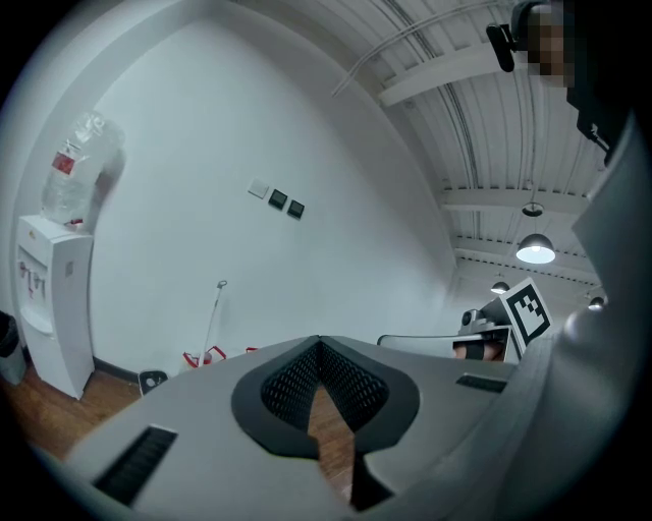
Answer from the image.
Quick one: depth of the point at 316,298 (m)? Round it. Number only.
1.03
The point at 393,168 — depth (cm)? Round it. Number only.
135
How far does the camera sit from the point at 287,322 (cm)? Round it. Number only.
93
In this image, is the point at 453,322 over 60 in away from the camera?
yep
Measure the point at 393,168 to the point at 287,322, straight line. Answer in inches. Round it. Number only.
66
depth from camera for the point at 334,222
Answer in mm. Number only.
1030
